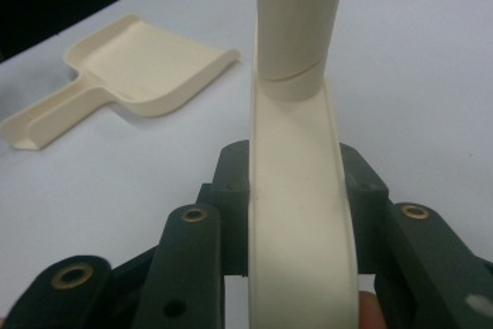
Input: Suppose the dustpan at (142, 68) stays put and the handle at (33, 127) gets nudged toward it. Seen from the camera, does the handle at (33, 127) slide right or left? Return JSON.
Output: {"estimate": "right"}
Input: Rejecting the object shown lower in the frame, which of the dustpan at (142, 68) or the handle at (33, 127) would be chosen? Return JSON.
Output: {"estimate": "the dustpan"}
Input: Suppose the handle at (33, 127) and the dustpan at (142, 68) swapped spots. In the image, which side of the dustpan at (142, 68) would the handle at (33, 127) then be on: left or right? Return JSON.
Output: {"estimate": "right"}
Input: Suppose you tipped the photo onto its side so its top edge faced right. Which of the handle at (33, 127) or the dustpan at (142, 68) would sit nearer the left edge? Return JSON.
Output: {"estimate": "the handle"}
